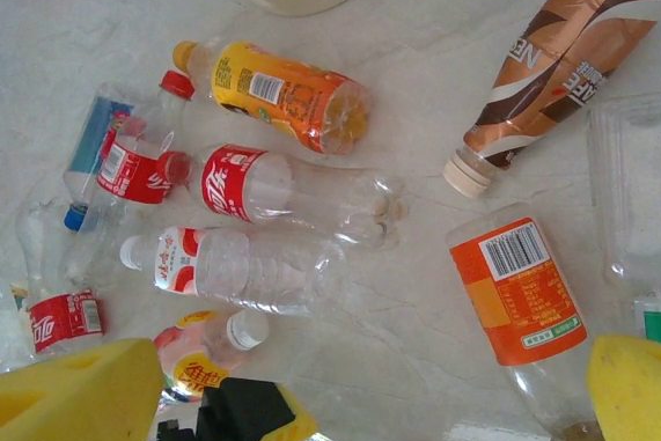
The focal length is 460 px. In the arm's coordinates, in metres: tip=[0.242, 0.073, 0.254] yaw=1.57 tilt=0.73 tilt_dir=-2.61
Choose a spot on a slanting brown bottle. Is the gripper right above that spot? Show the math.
Slanting brown bottle: pixel (608, 1)
Going straight down, the gripper lands at: (504, 295)
Offset right in the image ≈ 0.065 m
Offset up in the image ≈ 0.160 m
Image right, in the arm's axes = (cos(yaw), sin(yaw)) = (cos(1.57), sin(1.57)) = (0.001, 1.000)
Image up, in the arm's axes = (-sin(yaw), cos(yaw)) = (-1.000, 0.001)
Move = offset right * image right + offset up * image up = 0.065 * (0.001, 1.000) + 0.160 * (-1.000, 0.001) = (-0.160, 0.065) m
Goal = tip + move = (0.242, 0.073) + (-0.160, 0.065) = (0.082, 0.138) m
Length of the move = sqrt((-0.160)^2 + 0.065^2) = 0.173 m
Lined up (within 0.02 m)? 0.173 >= 0.02, so no
